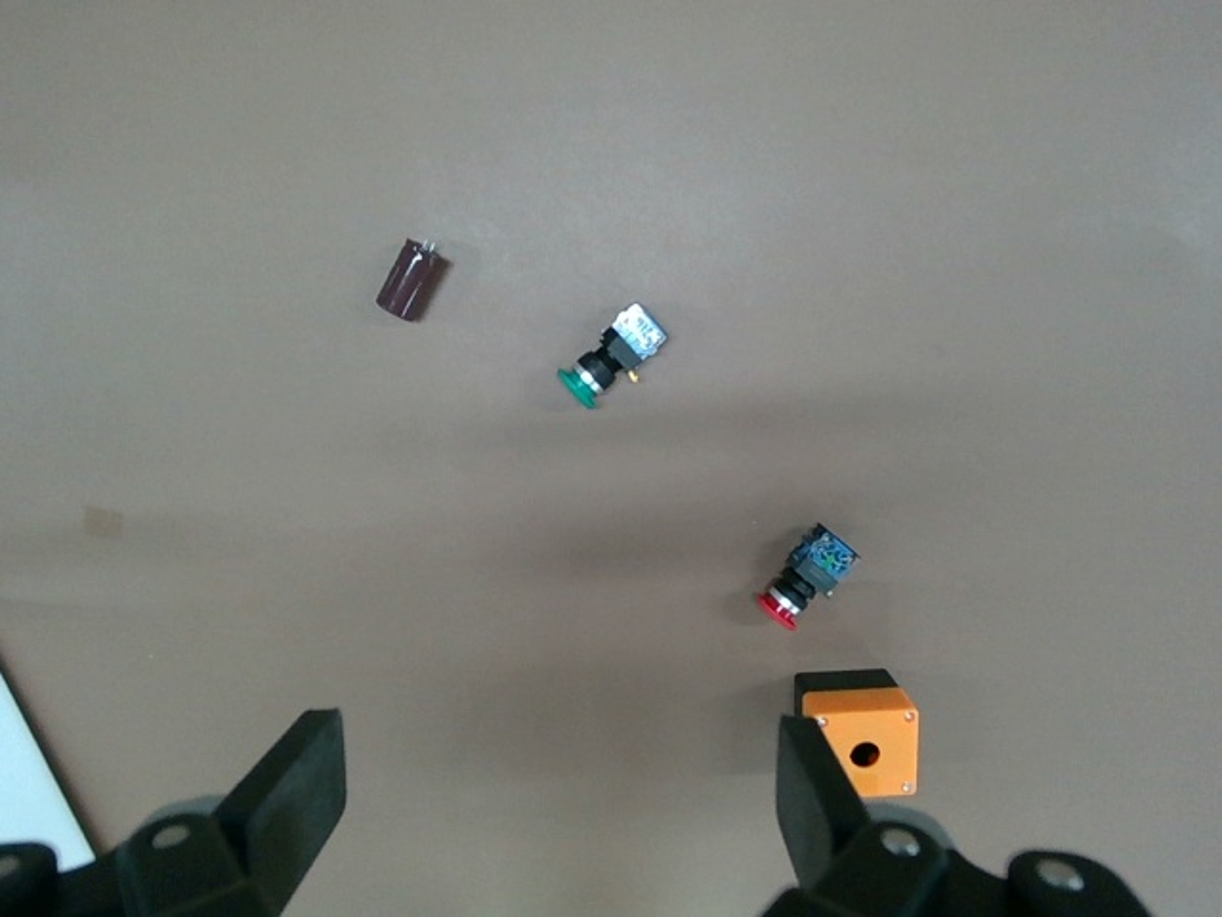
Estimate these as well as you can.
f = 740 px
(1) From the camera's viewpoint, should the red-capped button at (804, 575) be moved right or left to close the sideways gap to the small dark cylinder at (409, 279)?
Solution: left
(2) Suppose the small dark cylinder at (409, 279) and the red-capped button at (804, 575) trade spots. Would the small dark cylinder at (409, 279) then be the one farther left in the image?
Solution: no
